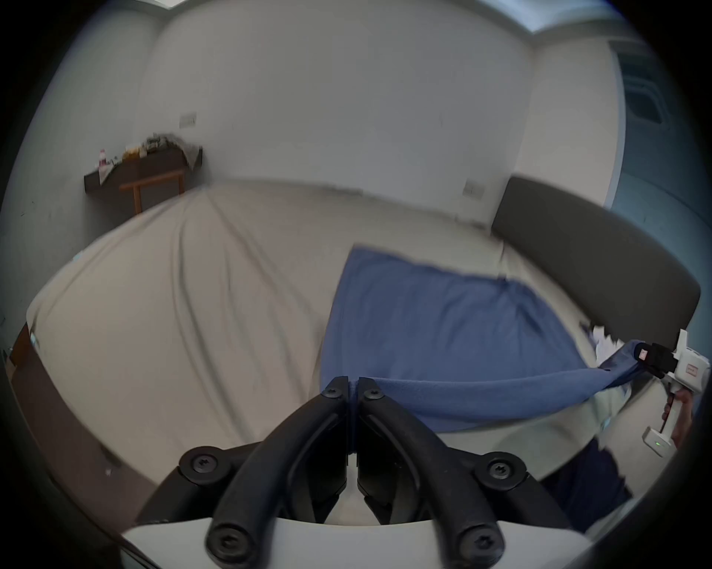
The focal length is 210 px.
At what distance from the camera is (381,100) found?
38.28 inches

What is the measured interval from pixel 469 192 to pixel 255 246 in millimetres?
1475

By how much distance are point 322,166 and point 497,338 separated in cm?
134.0

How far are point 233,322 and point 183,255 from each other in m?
0.268

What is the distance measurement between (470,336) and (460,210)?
52.83 inches

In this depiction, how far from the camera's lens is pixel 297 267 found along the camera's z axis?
42.8cm

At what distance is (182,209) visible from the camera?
24.10 inches

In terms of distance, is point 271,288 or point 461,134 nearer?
point 271,288

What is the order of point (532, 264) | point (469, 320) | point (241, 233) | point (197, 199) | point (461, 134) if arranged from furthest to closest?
1. point (461, 134)
2. point (532, 264)
3. point (197, 199)
4. point (241, 233)
5. point (469, 320)

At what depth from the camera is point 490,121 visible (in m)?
0.976

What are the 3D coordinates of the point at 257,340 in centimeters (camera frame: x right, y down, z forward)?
(-13.6, 7.6, 26.4)

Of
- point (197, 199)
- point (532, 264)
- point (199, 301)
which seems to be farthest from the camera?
point (532, 264)

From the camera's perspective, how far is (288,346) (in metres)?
0.270

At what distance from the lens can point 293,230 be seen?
1.919 feet

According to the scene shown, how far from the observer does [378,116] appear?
3.403ft

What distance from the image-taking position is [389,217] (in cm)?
91.2

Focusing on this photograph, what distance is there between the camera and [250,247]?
46.1cm

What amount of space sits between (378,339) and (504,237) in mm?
1422

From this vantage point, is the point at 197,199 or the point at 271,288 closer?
the point at 271,288

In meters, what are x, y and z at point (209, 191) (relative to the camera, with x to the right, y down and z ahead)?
(-0.757, -0.487, 0.851)

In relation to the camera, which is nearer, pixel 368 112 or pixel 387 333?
pixel 387 333

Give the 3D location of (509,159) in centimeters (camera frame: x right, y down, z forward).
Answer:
(114.4, -94.1, 111.6)

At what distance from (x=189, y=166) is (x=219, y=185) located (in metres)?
0.390
